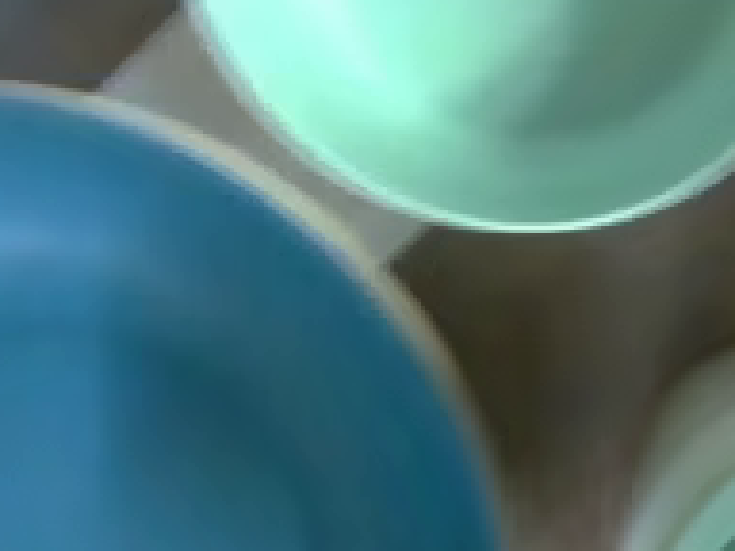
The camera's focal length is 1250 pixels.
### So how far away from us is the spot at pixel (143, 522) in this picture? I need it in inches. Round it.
I'd say 11 inches.

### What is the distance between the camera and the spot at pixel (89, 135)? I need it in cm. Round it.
The depth is 25 centimeters.

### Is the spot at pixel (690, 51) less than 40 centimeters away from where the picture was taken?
Yes

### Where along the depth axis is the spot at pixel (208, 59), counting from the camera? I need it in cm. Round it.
30 centimeters or so.

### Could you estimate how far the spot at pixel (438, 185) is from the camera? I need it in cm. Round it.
Roughly 24 centimeters.

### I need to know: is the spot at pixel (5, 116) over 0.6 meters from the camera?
No

